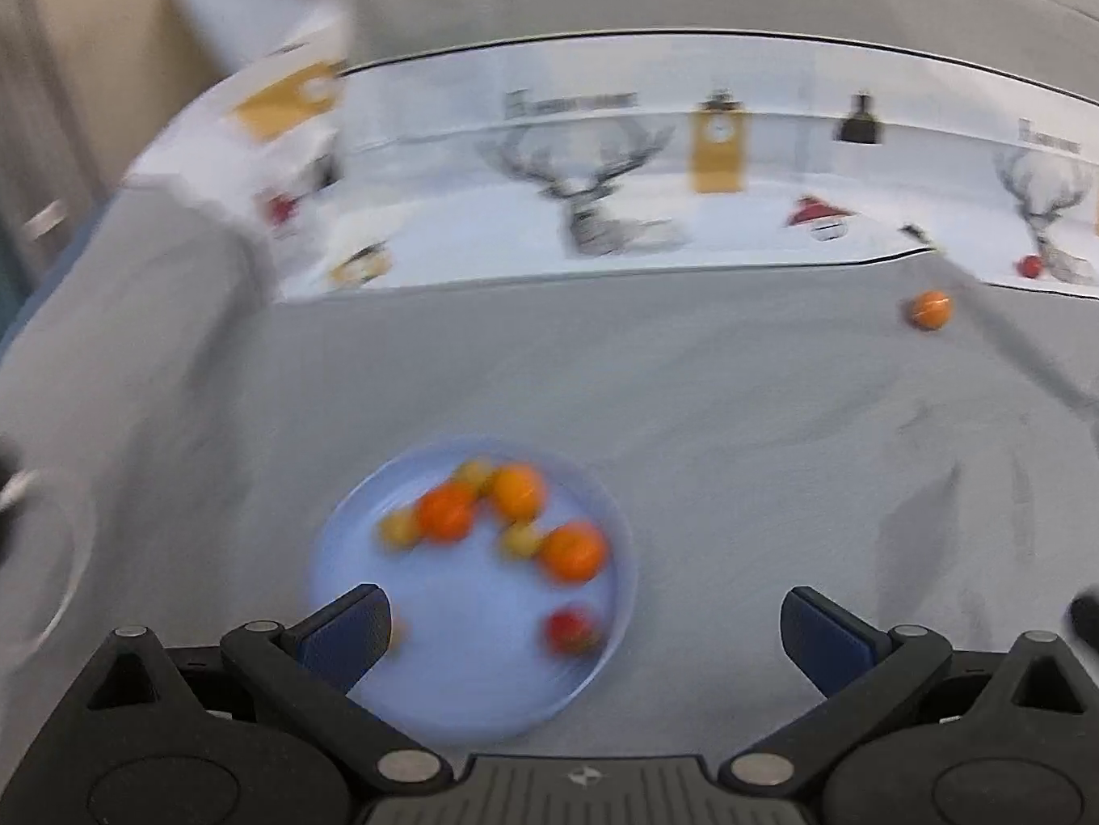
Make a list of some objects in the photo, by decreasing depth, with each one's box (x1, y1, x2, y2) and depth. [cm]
1. small yellow fruit: [452, 457, 495, 496]; 38.2 cm
2. small yellow fruit: [377, 508, 422, 550]; 36.4 cm
3. small yellow fruit: [499, 522, 545, 559]; 36.2 cm
4. light blue plate: [311, 437, 637, 746]; 33.0 cm
5. red apple: [544, 603, 601, 655]; 32.3 cm

